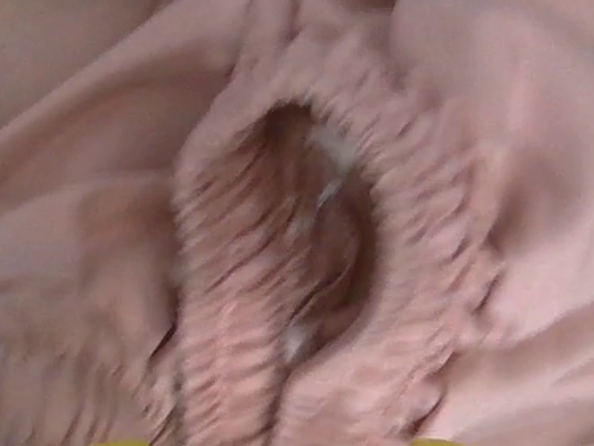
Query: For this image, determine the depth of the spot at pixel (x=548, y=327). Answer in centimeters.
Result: ~16.1 cm
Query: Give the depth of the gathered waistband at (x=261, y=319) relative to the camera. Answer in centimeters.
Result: ~14.6 cm
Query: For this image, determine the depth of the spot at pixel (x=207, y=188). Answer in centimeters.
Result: ~13.0 cm
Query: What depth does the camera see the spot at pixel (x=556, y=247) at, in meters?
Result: ~0.133 m
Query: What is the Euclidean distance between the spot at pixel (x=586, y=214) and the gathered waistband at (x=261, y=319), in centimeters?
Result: ~7.4 cm
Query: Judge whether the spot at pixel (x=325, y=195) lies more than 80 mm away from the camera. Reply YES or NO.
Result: YES
